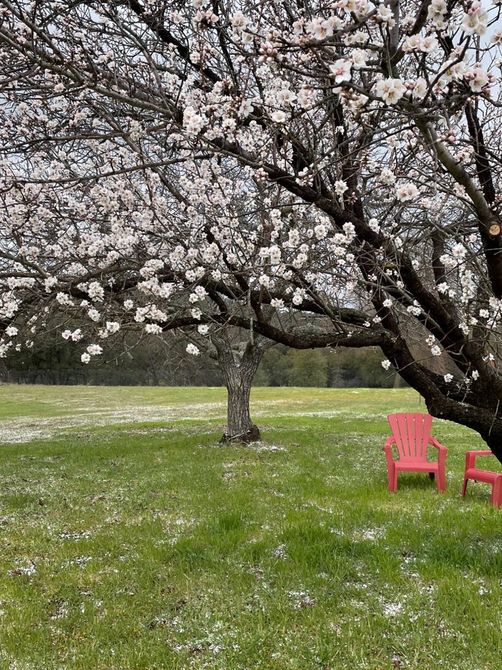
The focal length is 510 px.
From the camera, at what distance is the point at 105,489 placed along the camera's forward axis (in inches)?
303

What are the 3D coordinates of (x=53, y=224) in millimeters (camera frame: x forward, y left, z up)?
(6496, 2598, 1444)

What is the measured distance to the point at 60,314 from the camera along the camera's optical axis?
245 inches

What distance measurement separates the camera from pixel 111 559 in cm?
485

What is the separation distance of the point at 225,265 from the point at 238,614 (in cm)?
331

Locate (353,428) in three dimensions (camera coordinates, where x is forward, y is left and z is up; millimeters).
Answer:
(15394, -3050, -2810)

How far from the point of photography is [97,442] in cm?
1292

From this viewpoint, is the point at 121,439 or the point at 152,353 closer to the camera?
the point at 121,439

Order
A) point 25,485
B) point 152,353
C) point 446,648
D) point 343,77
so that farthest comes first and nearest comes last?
point 152,353 > point 25,485 > point 446,648 > point 343,77

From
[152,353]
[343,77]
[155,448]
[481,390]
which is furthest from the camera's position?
[152,353]

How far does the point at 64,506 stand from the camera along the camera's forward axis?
22.3 ft

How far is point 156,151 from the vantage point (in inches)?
220

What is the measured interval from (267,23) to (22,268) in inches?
173

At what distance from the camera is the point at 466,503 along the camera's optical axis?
682 cm

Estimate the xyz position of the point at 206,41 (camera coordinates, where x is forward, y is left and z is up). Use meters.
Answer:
(4.76, 0.42, 2.81)

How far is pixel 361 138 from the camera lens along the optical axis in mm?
4427

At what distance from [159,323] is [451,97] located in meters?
3.91

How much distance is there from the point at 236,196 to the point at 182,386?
36441 mm

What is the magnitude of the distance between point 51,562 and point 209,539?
5.01 ft

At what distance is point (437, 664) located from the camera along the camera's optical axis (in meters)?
3.25

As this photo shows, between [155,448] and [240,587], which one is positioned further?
[155,448]

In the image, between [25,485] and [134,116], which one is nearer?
[134,116]

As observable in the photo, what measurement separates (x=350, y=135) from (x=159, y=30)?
236 cm
